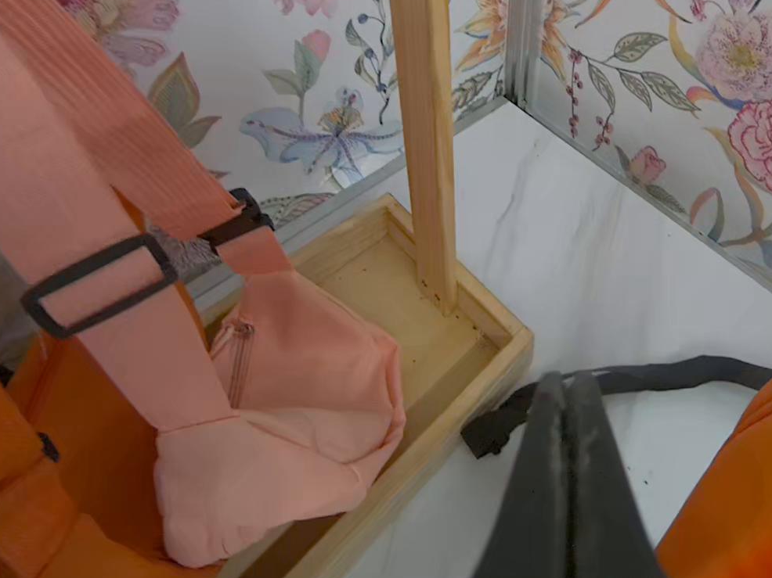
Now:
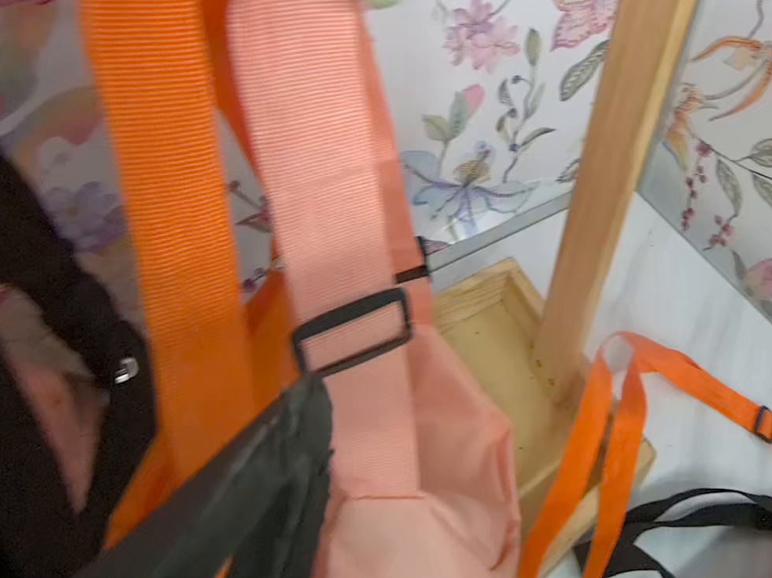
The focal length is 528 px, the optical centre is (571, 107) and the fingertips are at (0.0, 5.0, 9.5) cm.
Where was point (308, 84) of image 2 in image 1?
out of view
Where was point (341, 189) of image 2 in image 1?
[27, 150]
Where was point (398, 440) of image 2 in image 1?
[198, 373]
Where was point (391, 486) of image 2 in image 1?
[201, 413]
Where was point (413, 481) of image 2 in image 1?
[224, 404]
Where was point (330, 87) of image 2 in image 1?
out of view
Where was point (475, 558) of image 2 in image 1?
[323, 457]
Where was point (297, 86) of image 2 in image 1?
out of view
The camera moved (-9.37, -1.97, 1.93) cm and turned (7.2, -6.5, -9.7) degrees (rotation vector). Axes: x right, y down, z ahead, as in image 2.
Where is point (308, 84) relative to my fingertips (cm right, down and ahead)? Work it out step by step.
In image 1: out of view, so can't triangulate
Depth ≈ 17.3 cm
Right of the camera = (x - centre x) · depth / focal length = (308 - 571) · 17.3 / 528 = -8.6 cm
Down from the camera = (y - centre y) · depth / focal length = (84 - 107) · 17.3 / 528 = -0.8 cm
From the fingertips = (right, down, depth) - fingertips = (-8.6, -0.8, 17.3) - (0.0, 5.0, 9.5) = (-8.6, -5.8, 7.8) cm
If I closed now, would that point be between the fingertips? no
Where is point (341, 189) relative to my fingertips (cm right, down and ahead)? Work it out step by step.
In image 1: (27, 150)
Lens distortion: small
Corrected for the turn = (27, 150) rotated by (-7.2, 6.5, 9.7) degrees = (130, 130)
Parallax in x = 130 - 341 = -211 px
Pixels from centre = 130 - 571 = -441 px
Depth = (focal length · move right - pixels from centre · move ahead) / parallax = (528 · (-9.37) - (-441) · 1.93) / (-211) = (-4947.36 - (-851.13)) / (-211) = -4096.23 / (-211) = 19.4 cm
Right of the camera ≈ -8.4 cm
Down from the camera ≈ 2.8 cm
From the fingertips = (right, down, depth) - fingertips = (-8.4, 2.8, 19.4) - (0.0, 5.0, 9.5) = (-8.4, -2.2, 9.9) cm
If I closed now, would that point be between the fingertips? no
